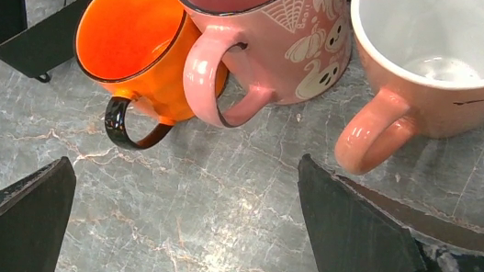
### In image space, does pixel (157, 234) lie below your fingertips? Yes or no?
Yes

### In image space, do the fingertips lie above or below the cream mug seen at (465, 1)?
Below

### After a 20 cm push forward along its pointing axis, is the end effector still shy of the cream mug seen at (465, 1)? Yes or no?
No

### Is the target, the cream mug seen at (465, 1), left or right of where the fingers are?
right

